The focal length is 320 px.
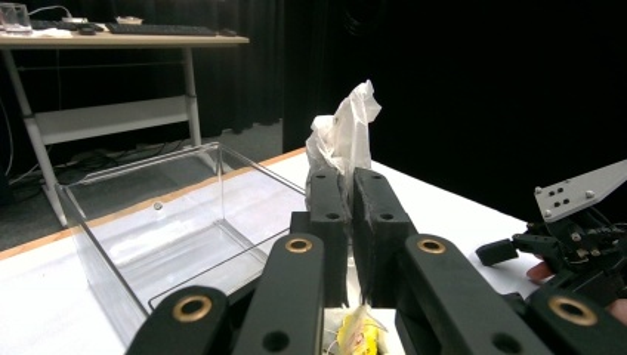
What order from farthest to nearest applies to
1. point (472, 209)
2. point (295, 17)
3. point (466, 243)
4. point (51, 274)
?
point (295, 17) > point (472, 209) > point (466, 243) > point (51, 274)

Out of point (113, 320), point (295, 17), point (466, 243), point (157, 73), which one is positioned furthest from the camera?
point (157, 73)

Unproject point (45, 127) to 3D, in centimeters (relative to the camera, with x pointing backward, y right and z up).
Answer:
(-132.7, -111.6, 20.5)

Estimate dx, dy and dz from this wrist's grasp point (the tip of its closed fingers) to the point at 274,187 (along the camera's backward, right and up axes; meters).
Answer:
(-0.196, -0.047, -0.003)

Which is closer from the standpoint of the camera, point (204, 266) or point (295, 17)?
point (204, 266)

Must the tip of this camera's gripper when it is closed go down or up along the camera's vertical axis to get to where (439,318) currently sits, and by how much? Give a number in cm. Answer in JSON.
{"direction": "down", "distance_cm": 1.8}

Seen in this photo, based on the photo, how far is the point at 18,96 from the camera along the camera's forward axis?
123.4cm

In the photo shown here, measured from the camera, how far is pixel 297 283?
59mm

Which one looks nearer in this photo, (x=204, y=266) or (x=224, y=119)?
(x=204, y=266)

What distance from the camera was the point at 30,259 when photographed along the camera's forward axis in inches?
12.78

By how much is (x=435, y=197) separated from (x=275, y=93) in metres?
2.09

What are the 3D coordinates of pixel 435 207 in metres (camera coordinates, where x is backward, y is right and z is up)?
(-0.483, 0.187, -0.047)

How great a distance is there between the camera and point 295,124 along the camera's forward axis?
1.52m

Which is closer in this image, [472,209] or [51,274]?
[51,274]

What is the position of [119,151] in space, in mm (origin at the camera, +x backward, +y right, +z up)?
(-1842, -1117, 147)

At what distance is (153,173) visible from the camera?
30.7 centimetres

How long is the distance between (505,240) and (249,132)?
2179mm

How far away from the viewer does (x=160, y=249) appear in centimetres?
35.1

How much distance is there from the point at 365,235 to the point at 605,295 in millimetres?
292

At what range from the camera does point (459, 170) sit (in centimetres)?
115.3

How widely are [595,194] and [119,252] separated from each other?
17.10 inches

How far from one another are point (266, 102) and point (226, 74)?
1.314 ft

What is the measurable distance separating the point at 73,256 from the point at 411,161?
3.833 feet

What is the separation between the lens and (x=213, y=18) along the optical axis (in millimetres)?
1863

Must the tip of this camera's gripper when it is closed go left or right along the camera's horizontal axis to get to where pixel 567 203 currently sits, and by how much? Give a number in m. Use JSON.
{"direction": "right", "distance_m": 0.204}

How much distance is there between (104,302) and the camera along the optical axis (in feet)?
0.89

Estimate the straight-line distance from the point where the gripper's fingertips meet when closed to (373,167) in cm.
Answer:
49.9
